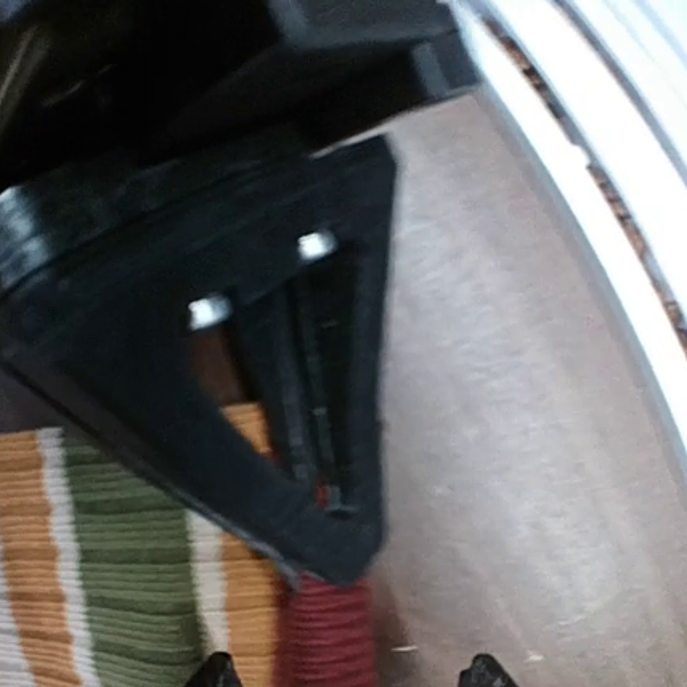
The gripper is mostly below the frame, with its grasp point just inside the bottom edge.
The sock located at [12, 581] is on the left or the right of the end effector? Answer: Left.
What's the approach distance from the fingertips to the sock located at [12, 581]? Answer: 1in.
